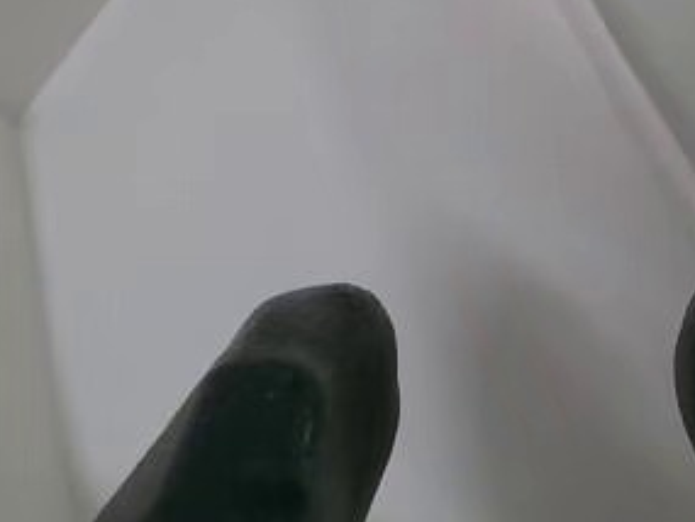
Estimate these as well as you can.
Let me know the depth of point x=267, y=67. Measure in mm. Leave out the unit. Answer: 212
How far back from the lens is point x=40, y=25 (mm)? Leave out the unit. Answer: 242
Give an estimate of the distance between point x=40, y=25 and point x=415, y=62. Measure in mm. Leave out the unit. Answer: 101
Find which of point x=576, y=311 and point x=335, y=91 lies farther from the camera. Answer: point x=335, y=91
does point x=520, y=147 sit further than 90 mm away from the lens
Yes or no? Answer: Yes
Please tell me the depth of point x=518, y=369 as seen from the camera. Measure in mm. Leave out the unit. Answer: 149
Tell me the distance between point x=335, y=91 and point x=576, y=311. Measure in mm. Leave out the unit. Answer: 74
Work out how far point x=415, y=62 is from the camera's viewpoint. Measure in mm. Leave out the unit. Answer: 190
